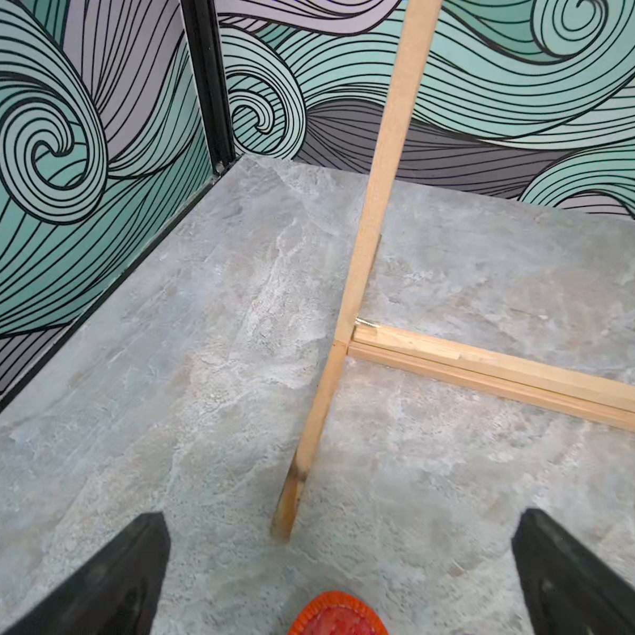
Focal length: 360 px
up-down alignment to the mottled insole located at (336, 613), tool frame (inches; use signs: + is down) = +4.4
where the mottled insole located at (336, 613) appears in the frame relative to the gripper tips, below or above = below
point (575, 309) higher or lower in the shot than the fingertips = higher
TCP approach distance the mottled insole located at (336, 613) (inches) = 1.3
